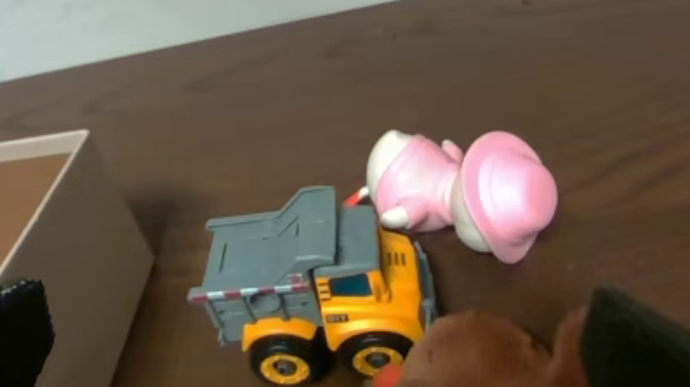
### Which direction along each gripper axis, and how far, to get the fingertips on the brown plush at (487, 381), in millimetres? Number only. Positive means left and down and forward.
(-56, 76, 55)

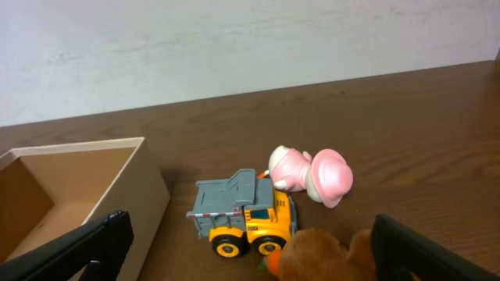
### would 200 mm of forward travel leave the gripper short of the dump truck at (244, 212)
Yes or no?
no

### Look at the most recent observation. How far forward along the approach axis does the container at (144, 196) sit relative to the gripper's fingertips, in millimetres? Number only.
155

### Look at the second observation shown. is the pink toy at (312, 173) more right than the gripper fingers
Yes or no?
yes

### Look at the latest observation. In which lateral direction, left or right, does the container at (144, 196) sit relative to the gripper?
left

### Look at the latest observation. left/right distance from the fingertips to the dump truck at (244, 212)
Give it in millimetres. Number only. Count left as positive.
4

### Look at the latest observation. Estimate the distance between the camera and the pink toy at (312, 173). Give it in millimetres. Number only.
278

